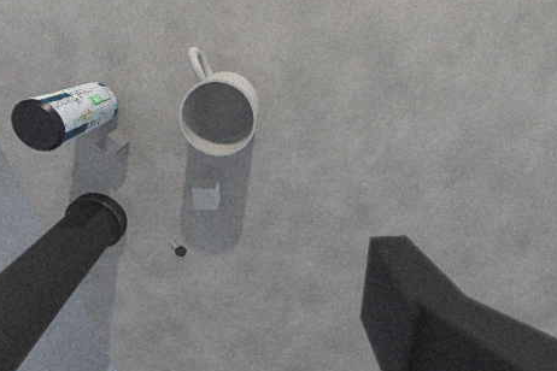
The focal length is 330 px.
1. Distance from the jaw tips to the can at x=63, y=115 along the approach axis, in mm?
About 265 millimetres.
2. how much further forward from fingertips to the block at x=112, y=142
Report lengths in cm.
36.1 centimetres ahead.
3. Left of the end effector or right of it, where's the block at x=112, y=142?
It's left for the block at x=112, y=142.
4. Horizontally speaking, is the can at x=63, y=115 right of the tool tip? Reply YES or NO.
NO
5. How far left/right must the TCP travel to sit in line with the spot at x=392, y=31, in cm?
It comes to 19.6 centimetres to the right.
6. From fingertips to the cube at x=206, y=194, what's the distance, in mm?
roughly 381 millimetres
